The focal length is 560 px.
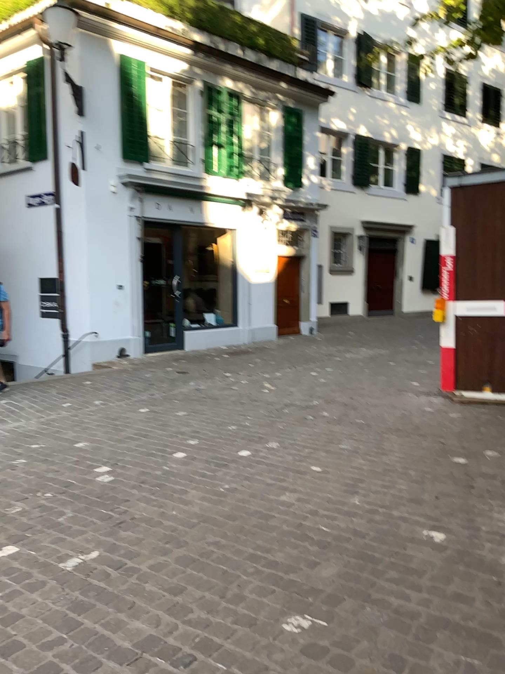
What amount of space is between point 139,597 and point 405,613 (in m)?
1.08

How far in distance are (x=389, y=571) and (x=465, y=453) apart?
78.4 inches

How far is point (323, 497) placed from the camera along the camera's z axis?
11.2ft

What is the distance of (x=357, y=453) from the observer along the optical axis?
4.27m

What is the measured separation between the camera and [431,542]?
110 inches

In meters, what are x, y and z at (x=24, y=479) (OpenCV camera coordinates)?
(-1.60, 1.05, 3.93)

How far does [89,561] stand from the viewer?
2.68 metres

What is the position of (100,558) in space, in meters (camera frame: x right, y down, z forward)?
(-0.73, 1.10, 2.70)

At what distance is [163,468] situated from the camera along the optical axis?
4.07m

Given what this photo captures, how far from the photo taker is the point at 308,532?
295 centimetres

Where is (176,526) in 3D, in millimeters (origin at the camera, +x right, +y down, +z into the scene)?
(-410, 1073, 3057)

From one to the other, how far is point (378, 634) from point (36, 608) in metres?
1.36

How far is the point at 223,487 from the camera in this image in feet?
12.0

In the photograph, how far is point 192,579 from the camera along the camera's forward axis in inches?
98.0

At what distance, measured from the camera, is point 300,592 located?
2.37 m
